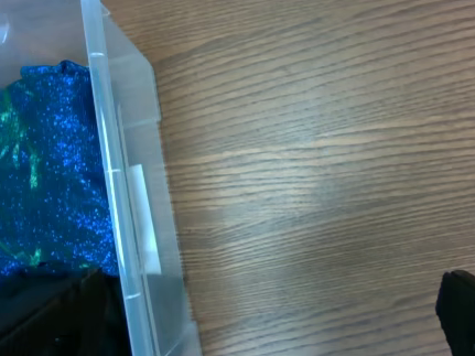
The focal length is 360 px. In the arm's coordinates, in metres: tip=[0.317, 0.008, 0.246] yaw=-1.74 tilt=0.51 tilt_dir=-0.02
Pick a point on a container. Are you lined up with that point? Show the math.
Container: at (27, 19)
Spot straight below the gripper: (294, 212)
Gap right in the image ≈ -0.216 m
Gap up in the image ≈ 0.159 m
Image right, in the arm's axes = (cos(yaw), sin(yaw)) = (cos(-1.74), sin(-1.74)) = (-0.168, -0.986)
Image up, in the arm's axes = (-sin(yaw), cos(yaw)) = (0.986, -0.168)
Move = gap right * image right + gap up * image up = -0.216 * (-0.168, -0.986) + 0.159 * (0.986, -0.168) = (0.193, 0.186) m
Goal = tip + move = (0.317, 0.008) + (0.193, 0.186) = (0.510, 0.194) m
Distance to move = sqrt(0.193^2 + 0.186^2) = 0.268 m
Lined up (within 0.02 m)? 0.268 >= 0.02, so no
